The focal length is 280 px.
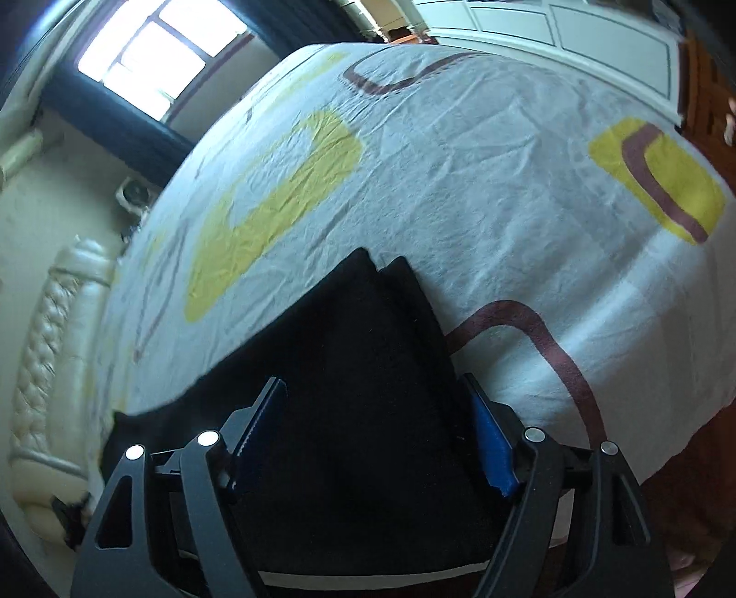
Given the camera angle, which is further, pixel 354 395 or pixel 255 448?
pixel 354 395

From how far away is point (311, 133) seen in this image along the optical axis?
25.8 cm

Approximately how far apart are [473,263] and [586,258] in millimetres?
49

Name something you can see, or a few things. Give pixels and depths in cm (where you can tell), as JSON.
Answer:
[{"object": "padded headboard", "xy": [42, 345]}, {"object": "pants", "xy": [368, 368], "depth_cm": 12.3}]

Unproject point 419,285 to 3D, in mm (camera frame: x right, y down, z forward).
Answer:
(21, -10, 124)

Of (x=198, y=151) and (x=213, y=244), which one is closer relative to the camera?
(x=213, y=244)

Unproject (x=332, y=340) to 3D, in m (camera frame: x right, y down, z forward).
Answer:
(-0.019, 0.016, 0.139)

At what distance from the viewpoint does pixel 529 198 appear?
10.8cm

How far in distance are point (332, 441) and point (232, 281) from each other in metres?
0.166

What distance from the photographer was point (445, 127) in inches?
6.05

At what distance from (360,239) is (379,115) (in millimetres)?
137

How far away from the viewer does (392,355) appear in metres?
0.120

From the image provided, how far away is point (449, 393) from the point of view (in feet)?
0.334

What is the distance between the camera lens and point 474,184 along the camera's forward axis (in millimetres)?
126

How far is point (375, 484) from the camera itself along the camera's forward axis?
101 mm

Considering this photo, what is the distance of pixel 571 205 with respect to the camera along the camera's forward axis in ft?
0.313

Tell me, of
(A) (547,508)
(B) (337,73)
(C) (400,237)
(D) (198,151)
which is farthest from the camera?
(D) (198,151)

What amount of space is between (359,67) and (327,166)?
0.250 meters
